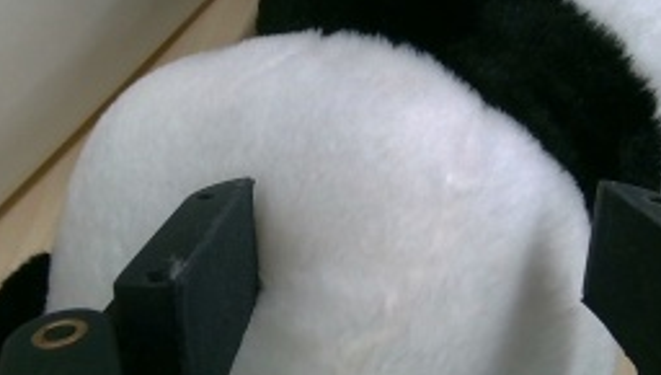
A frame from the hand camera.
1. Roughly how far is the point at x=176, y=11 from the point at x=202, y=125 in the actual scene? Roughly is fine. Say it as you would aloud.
Fourteen centimetres
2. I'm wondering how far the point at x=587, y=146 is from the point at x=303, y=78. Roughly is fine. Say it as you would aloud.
Seven centimetres
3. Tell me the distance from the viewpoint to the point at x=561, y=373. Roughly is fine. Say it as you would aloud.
Eleven centimetres
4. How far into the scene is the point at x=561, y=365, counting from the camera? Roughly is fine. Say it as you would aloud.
Eleven centimetres
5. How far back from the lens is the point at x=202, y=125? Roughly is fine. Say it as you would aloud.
Eleven centimetres
